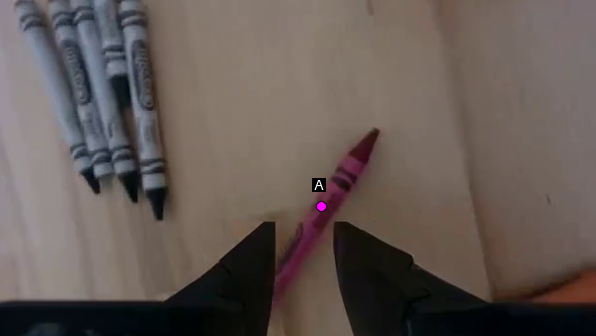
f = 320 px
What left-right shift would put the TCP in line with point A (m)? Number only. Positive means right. 0.005
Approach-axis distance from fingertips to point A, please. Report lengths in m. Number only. 0.012
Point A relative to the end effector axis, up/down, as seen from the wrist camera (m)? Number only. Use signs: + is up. 0.006
